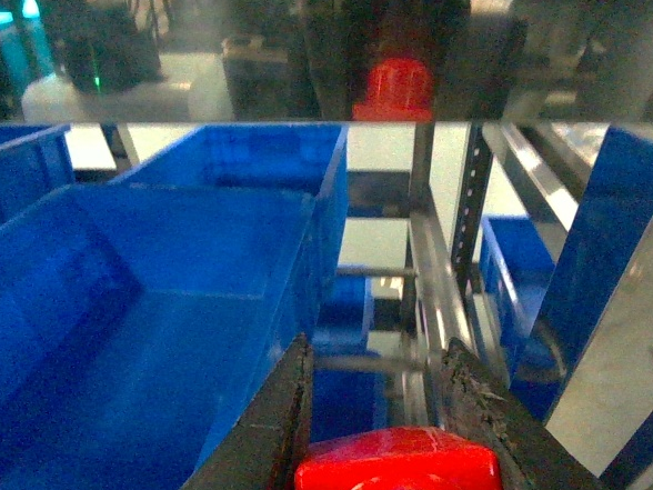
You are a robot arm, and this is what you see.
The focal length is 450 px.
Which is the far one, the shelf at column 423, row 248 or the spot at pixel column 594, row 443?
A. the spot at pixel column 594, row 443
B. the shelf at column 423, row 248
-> B
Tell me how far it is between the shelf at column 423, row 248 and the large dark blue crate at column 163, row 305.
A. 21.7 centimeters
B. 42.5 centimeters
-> B
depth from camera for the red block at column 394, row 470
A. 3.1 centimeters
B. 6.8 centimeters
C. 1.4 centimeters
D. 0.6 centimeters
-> B
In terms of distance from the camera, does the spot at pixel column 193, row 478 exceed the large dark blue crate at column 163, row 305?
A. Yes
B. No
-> B
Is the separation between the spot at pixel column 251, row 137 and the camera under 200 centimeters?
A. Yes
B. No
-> A
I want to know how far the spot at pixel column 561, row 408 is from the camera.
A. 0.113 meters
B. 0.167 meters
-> B
